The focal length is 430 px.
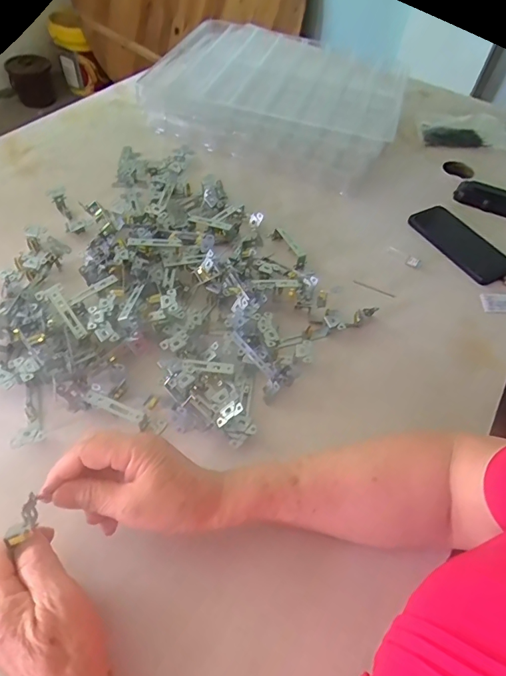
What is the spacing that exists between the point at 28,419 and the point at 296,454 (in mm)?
283

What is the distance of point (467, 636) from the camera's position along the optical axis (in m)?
0.229

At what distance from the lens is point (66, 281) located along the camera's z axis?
1.933ft

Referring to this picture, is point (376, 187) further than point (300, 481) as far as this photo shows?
Yes

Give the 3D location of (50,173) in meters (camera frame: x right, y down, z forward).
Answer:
(-0.341, -0.277, 0.725)

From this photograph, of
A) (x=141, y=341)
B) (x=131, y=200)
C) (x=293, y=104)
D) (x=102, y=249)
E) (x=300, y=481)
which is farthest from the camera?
(x=293, y=104)

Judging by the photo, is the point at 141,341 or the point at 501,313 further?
the point at 501,313

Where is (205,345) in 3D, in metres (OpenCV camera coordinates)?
(-0.056, 0.008, 0.506)

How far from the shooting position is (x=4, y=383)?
45.1cm

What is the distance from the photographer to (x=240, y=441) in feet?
1.438

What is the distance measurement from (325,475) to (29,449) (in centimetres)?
29.4

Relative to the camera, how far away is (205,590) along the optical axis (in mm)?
375

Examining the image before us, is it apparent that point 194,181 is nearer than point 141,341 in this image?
No

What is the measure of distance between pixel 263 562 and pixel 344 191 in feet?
1.925

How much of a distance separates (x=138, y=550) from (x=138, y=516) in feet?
0.237

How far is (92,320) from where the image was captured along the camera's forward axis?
19.47 inches

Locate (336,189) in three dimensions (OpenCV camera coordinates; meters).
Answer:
(0.144, -0.256, 0.739)

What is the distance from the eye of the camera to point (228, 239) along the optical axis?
0.629 meters

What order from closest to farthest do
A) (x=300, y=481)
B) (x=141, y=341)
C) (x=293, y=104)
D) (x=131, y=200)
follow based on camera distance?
(x=300, y=481) → (x=141, y=341) → (x=131, y=200) → (x=293, y=104)

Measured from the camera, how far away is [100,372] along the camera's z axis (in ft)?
1.592

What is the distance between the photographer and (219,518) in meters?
0.342

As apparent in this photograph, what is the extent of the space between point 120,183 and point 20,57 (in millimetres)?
2228

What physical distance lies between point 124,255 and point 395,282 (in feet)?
1.249
